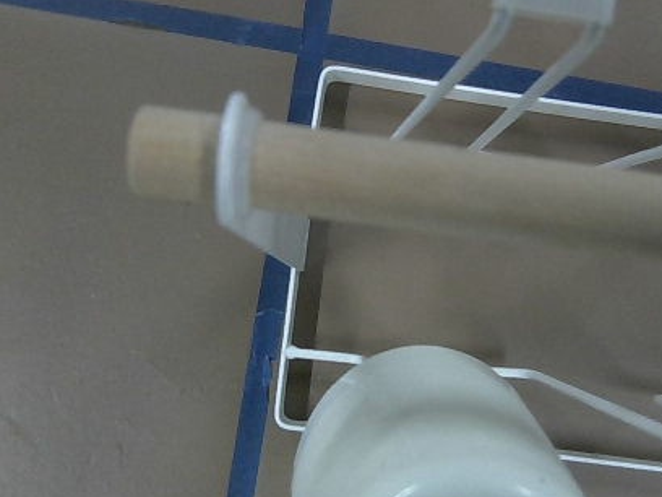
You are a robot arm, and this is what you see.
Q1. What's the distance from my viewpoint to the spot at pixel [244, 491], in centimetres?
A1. The spot at pixel [244, 491] is at a depth of 27.8 cm.

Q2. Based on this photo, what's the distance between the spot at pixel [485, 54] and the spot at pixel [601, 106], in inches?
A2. The vector from the spot at pixel [485, 54] to the spot at pixel [601, 106] has a length of 1.9 in.

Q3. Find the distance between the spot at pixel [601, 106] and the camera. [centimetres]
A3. From the lens, the spot at pixel [601, 106] is about 28.0 cm away.

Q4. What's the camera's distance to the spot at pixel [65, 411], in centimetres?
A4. In camera coordinates, the spot at pixel [65, 411] has a depth of 28.3 cm.

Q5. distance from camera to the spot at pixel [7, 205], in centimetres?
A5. From the lens, the spot at pixel [7, 205] is about 29.0 cm away.

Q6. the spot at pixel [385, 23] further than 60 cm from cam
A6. No.

